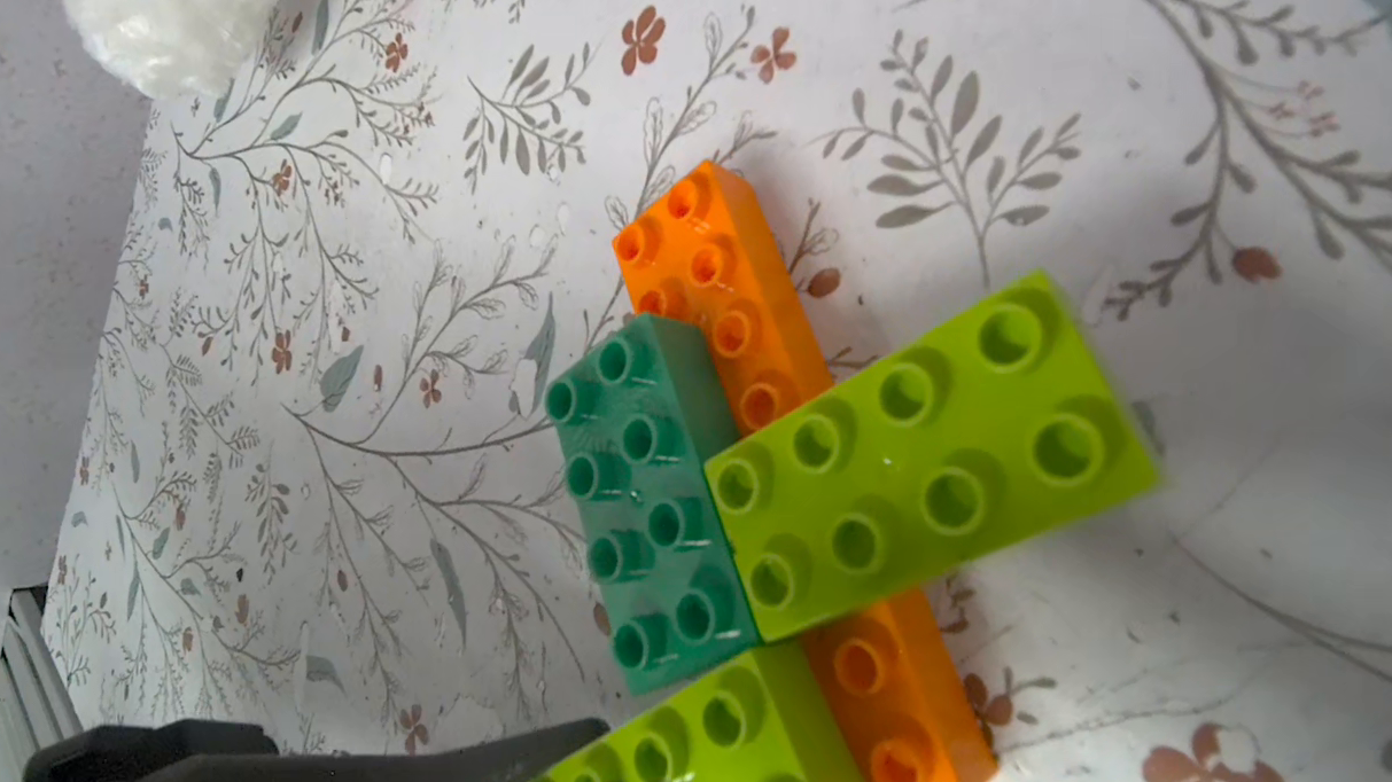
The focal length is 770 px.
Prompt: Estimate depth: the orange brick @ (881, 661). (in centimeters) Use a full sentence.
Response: In this image, the depth of the orange brick @ (881, 661) is roughly 12.8 cm.

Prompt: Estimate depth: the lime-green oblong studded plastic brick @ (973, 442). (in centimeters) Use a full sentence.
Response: In this image, the depth of the lime-green oblong studded plastic brick @ (973, 442) is roughly 11.0 cm.

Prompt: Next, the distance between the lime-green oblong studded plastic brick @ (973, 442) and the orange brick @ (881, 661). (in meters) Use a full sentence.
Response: Taking depth into account, the lime-green oblong studded plastic brick @ (973, 442) and the orange brick @ (881, 661) are 0.040 m apart.

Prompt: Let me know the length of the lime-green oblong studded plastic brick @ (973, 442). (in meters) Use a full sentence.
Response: Taking its longest dimension, the lime-green oblong studded plastic brick @ (973, 442) measures about 0.061 m.

